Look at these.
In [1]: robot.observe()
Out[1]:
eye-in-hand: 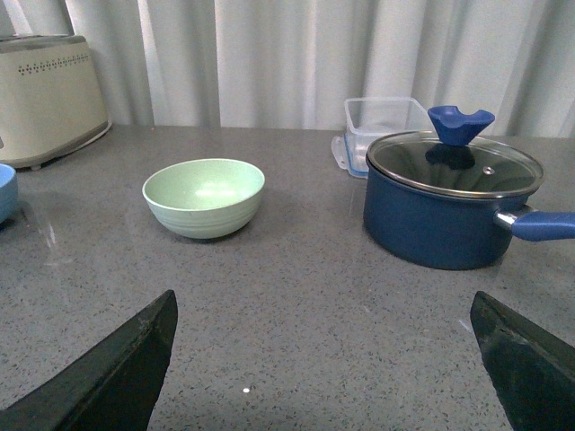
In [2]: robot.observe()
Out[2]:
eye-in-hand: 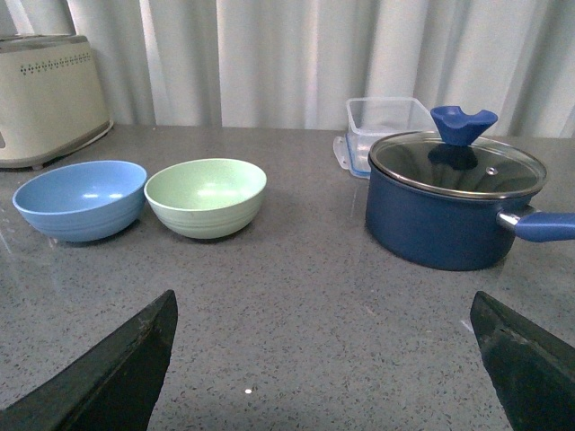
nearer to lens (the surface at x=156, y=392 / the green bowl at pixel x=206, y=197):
The surface at x=156, y=392
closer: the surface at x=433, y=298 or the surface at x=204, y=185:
The surface at x=433, y=298
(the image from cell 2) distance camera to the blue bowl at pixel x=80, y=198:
439 millimeters
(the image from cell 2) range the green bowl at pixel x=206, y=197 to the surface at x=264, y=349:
241 millimeters
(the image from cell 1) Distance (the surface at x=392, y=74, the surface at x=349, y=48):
97 millimeters
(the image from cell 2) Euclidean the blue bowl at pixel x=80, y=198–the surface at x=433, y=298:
416 millimeters
